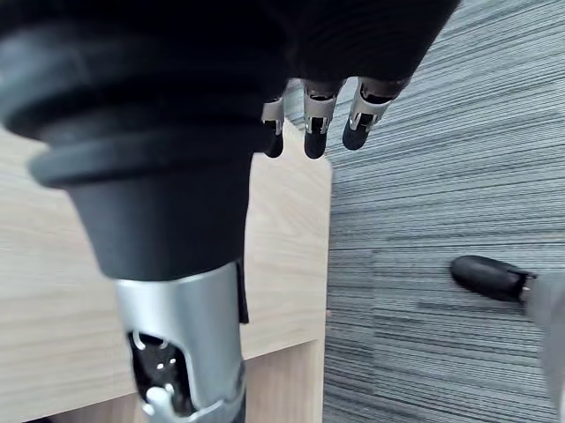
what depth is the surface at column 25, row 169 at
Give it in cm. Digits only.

19.3

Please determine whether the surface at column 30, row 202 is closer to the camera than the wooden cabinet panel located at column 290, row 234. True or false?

True.

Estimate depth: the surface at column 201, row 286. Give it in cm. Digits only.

6.2

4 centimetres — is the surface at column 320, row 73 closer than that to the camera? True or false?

False.

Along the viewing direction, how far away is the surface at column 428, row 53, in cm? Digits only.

66.0

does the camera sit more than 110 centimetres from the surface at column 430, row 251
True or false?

False.

